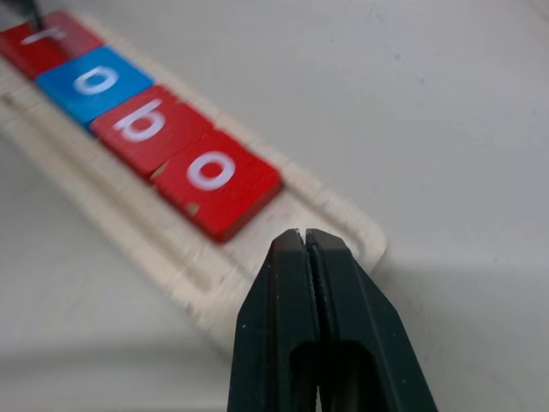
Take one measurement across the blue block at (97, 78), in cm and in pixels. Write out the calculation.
Actual size: about 3.1 cm
Opposite edges: (58, 104), (126, 61)
Size in the image = sqrt((126 - 58)^2 + (104 - 61)^2) = 80 px
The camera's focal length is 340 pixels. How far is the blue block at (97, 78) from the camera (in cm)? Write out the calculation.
Depth = focal length * actual size / size in the image = 340 * 3.1 / 80 = 13.2 cm
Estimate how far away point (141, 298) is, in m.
0.09
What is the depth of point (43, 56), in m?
0.13
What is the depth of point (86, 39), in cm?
13.6
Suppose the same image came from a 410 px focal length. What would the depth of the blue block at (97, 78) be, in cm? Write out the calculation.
Depth = focal length * actual size / size in the image = 410 * 3.1 / 80 = 15.9 cm
